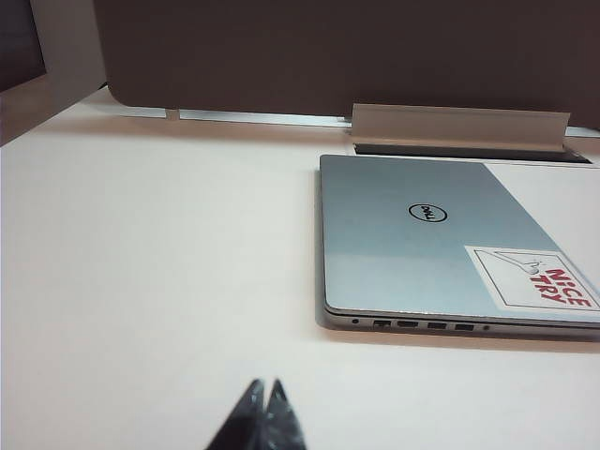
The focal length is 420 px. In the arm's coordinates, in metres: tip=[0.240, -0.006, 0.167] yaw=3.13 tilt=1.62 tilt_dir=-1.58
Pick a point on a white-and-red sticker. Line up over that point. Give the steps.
White-and-red sticker: pixel (540, 280)
Spot straight below the gripper: below the image
Gap right in the image: about 0.206 m
Gap up in the image: about 0.235 m
Image right, in the arm's axes = (cos(yaw), sin(yaw)) = (cos(3.13), sin(3.13)) = (-1.000, 0.012)
Image up, in the arm's axes = (-sin(yaw), cos(yaw)) = (-0.012, -1.000)
Move = gap right * image right + gap up * image up = 0.206 * (-1.000, 0.012) + 0.235 * (-0.012, -1.000) = (-0.209, -0.233) m
Target = tip + move = (0.240, -0.006) + (-0.209, -0.233) = (0.031, -0.239) m
Distance to move = sqrt((-0.209)^2 + (-0.233)^2) = 0.313 m
Lined up to begin with (within 0.02 m)? 0.313 >= 0.02, so no
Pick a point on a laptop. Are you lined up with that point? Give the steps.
Laptop: pixel (432, 247)
Spot straight below the gripper: below the image
Gap right in the image: about 0.126 m
Gap up in the image: about 0.278 m
Image right, in the arm's axes = (cos(yaw), sin(yaw)) = (cos(3.13), sin(3.13)) = (-1.000, 0.012)
Image up, in the arm's axes = (-sin(yaw), cos(yaw)) = (-0.012, -1.000)
Move = gap right * image right + gap up * image up = 0.126 * (-1.000, 0.012) + 0.278 * (-0.012, -1.000) = (-0.129, -0.276) m
Target = tip + move = (0.240, -0.006) + (-0.129, -0.276) = (0.111, -0.282) m
Distance to move = sqrt((-0.129)^2 + (-0.276)^2) = 0.305 m
Lined up (within 0.02 m)? 0.305 >= 0.02, so no
